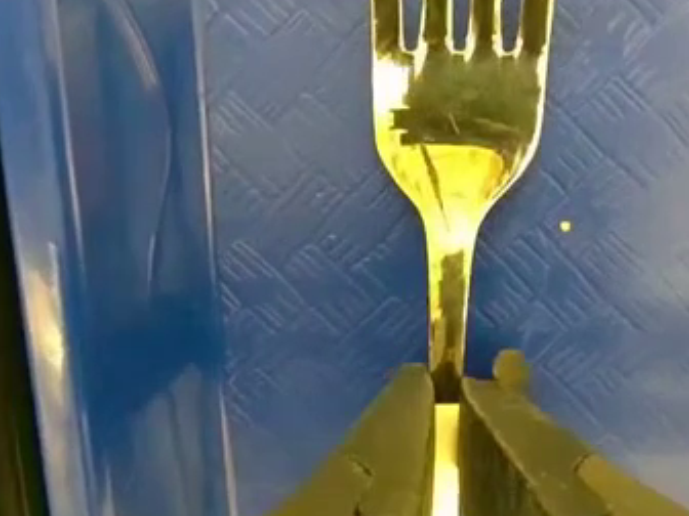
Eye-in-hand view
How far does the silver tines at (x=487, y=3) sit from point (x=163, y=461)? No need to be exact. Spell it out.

nine centimetres

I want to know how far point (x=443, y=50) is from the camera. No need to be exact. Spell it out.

ten centimetres

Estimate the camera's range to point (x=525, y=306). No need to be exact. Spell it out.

eleven centimetres

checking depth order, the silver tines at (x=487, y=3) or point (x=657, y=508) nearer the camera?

point (x=657, y=508)

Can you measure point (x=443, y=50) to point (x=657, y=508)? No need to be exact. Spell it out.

seven centimetres

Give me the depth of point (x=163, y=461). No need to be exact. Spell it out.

eleven centimetres

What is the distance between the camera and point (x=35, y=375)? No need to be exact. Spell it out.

ten centimetres

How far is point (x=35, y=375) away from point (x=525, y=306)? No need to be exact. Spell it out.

eight centimetres

